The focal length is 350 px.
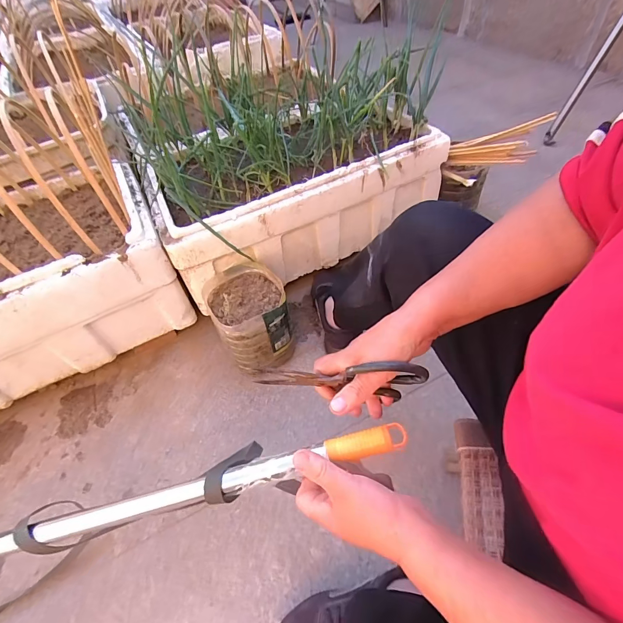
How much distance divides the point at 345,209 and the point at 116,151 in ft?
2.09

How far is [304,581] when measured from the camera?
543mm

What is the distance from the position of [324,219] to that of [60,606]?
2.761 feet

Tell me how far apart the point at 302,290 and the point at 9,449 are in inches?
28.64

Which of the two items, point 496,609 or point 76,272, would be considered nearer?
point 496,609

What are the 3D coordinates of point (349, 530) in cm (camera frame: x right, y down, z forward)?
(3.4, 19.7, 31.1)

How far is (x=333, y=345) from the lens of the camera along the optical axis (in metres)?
0.76

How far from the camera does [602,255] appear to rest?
213 millimetres

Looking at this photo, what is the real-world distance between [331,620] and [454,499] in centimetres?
27.8

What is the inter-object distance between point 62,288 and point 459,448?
0.69m

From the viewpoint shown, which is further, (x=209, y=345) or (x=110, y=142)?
(x=110, y=142)

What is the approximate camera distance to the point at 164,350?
0.85 m

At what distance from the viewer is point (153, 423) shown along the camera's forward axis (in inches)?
28.81

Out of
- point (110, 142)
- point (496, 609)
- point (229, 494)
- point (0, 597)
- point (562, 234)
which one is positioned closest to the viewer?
point (496, 609)

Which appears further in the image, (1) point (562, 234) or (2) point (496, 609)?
(1) point (562, 234)

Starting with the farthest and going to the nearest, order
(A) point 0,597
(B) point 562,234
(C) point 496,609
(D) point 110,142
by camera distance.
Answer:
(D) point 110,142
(A) point 0,597
(B) point 562,234
(C) point 496,609

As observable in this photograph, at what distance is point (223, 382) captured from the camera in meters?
0.78

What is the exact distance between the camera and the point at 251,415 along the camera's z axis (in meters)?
0.72

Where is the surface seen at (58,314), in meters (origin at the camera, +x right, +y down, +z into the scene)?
(-0.457, 0.006, 0.625)

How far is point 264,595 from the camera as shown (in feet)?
1.77

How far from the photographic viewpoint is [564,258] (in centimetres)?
31.1

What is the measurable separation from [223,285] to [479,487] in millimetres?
582

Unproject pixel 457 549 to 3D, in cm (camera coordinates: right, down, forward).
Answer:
(11.6, 19.0, 27.7)
